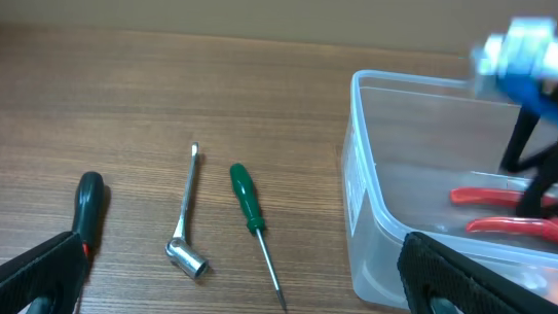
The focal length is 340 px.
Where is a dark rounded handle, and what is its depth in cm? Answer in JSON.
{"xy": [90, 192], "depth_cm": 28.1}
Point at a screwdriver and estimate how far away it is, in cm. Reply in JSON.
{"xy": [240, 179], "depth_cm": 31.1}
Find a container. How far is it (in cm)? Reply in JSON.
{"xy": [428, 137], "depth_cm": 33.0}
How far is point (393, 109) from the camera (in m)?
0.315
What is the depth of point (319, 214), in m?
0.300
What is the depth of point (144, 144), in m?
0.364
